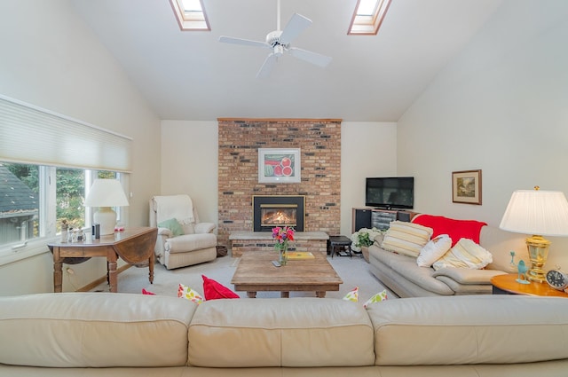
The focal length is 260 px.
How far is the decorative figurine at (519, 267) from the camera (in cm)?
184.8
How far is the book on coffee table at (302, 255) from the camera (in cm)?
302.0
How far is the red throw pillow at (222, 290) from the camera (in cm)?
119.5
